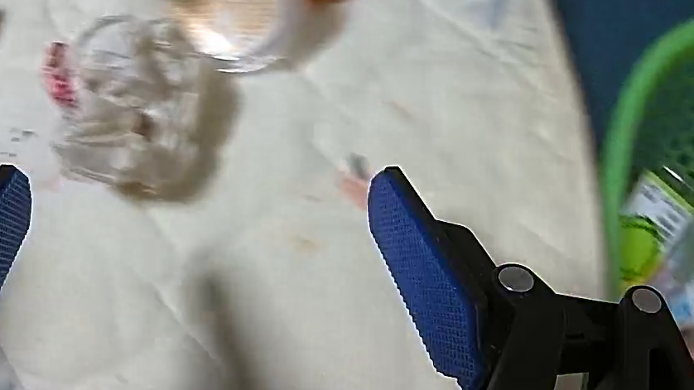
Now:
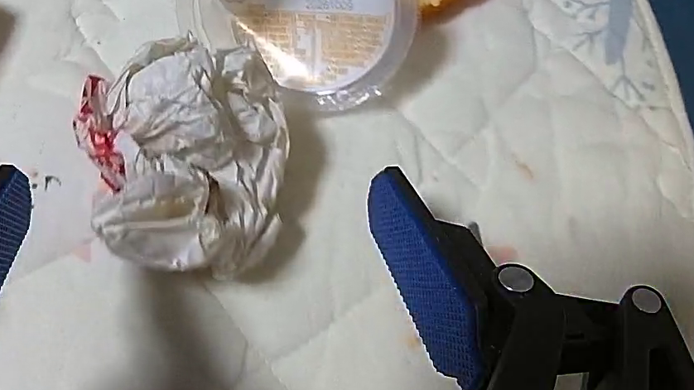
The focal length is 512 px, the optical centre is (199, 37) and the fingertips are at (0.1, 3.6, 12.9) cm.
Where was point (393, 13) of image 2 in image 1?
out of view
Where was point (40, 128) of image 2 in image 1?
[22, 100]
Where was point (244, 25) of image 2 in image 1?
[179, 9]
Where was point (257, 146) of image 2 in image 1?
[174, 88]
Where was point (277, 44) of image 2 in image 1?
[202, 22]
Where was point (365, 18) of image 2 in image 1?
out of view
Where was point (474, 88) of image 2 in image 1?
[364, 52]
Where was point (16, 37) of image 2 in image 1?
[3, 31]
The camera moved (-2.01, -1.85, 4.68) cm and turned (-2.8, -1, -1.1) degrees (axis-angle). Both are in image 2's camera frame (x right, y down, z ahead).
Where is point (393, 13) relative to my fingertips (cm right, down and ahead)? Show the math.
Match in image 1: out of view, so can't triangulate
Depth ≈ 13.7 cm
Right of the camera ≈ 5.5 cm
Down from the camera ≈ -0.7 cm
From the fingertips = (right, down, depth) - fingertips = (5.5, -0.7, 13.7) - (0.1, 3.6, 12.9) = (5.4, -4.3, 0.8) cm
Between the fingers? no
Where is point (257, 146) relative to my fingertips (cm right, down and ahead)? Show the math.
Match in image 1: (174, 88)
Lens distortion: small
With the camera's turn undone = (174, 88) rotated by (2.8, 1, 1.1) degrees = (182, 62)
Parallax in y = 62 - 146 = -84 px
Pixels from centre = 62 - 37 = 25 px
Depth = (focal length · move down - pixels from centre · move ahead) / parallax = (512 · (-1.85) - 25 · 4.68) / (-84) = (-947.2 - 117) / (-84) = -1064.2 / (-84) = 12.7 cm
Right of the camera = (x - centre x) · depth / focal length = (257 - 199) · 12.7 / 512 = 1.4 cm
Down from the camera = (y - centre y) · depth / focal length = (146 - 37) · 12.7 / 512 = 2.7 cm
From the fingertips = (right, down, depth) - fingertips = (1.4, 2.7, 12.7) - (0.1, 3.6, 12.9) = (1.3, -0.9, -0.2) cm
Between the fingers? yes
